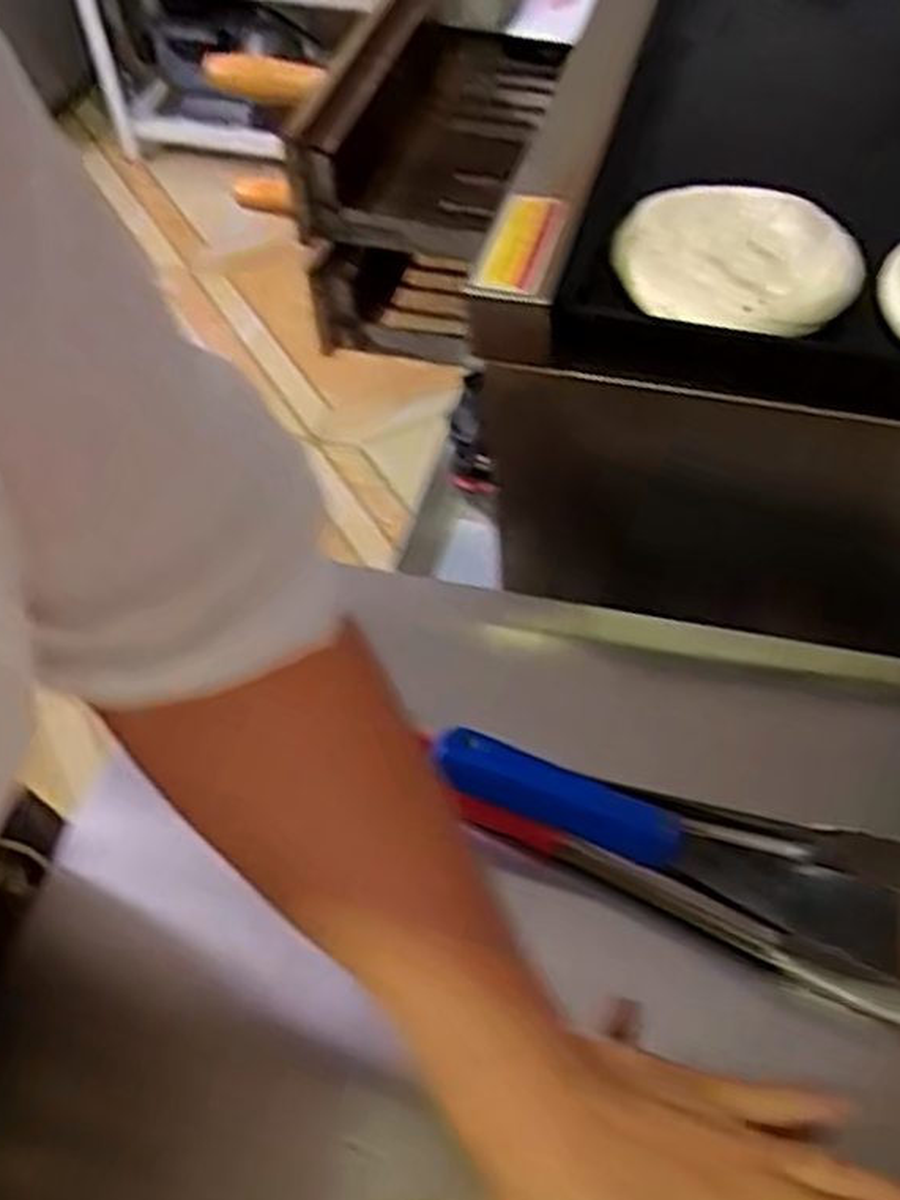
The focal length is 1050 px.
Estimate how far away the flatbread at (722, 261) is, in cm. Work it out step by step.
Edge pixels: (611, 237), (865, 277)
Actual span: about 14.3 cm
Span in the image = sqrt((865 - 611)^2 + (277 - 237)^2) = 257 px
Distance from the camera = focal length * actual span / span in the image = 1050 * 14.3 / 257 = 58.4 cm
